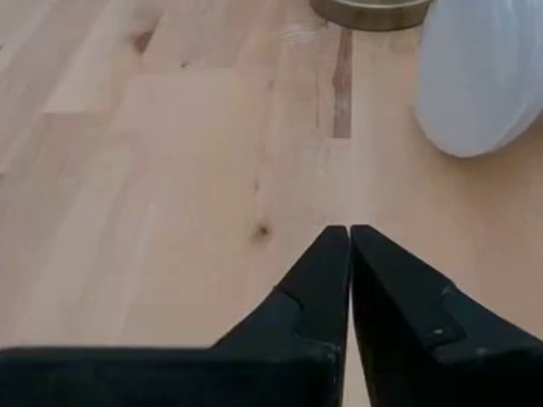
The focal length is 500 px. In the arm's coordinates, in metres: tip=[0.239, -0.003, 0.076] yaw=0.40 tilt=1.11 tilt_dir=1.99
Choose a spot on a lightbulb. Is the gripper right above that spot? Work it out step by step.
Lightbulb: at (506, 65)
Going straight down, the gripper lands at: (346, 397)
Gap right in the image: about 0.070 m
Gap up in the image: about 0.106 m
Image right, in the arm's axes = (cos(yaw), sin(yaw)) = (cos(0.40), sin(0.40)) = (0.921, 0.389)
Image up, in the arm's axes = (-sin(yaw), cos(yaw)) = (-0.389, 0.921)
Move = gap right * image right + gap up * image up = 0.070 * (0.921, 0.389) + 0.106 * (-0.389, 0.921) = (0.023, 0.125) m
Target = tip + move = (0.239, -0.003) + (0.023, 0.125) = (0.262, 0.122) m
Distance to move = sqrt(0.023^2 + 0.125^2) = 0.127 m
Lined up (within 0.02 m)? 0.127 >= 0.02, so no
